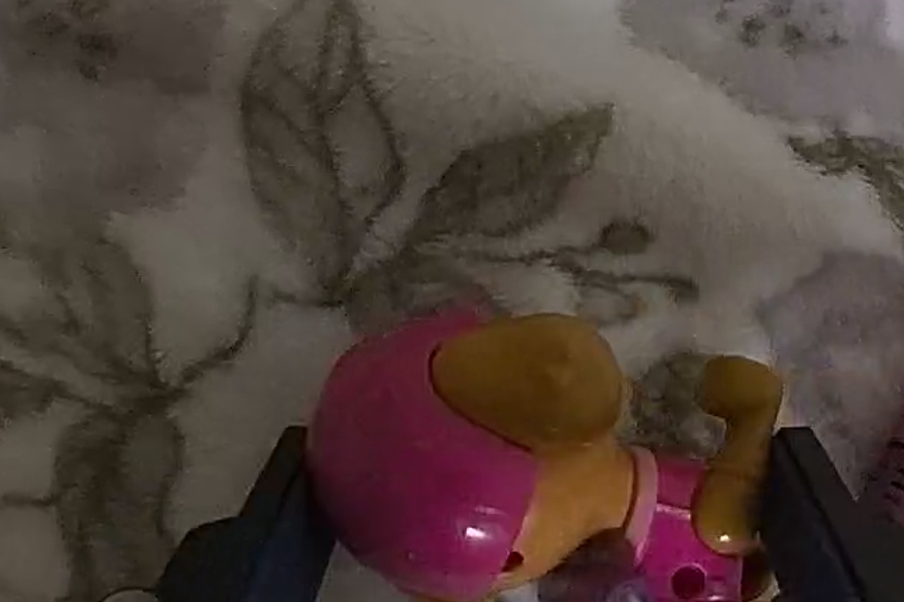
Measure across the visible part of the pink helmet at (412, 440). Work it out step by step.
Physical span ≈ 3.3 cm
Edges: (376, 337), (468, 601)
Span in pixels = √((468 − 376)² + (601 − 337)²) = 280 px
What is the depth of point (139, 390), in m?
0.12
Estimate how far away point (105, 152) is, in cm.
12.3
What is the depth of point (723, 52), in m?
0.15
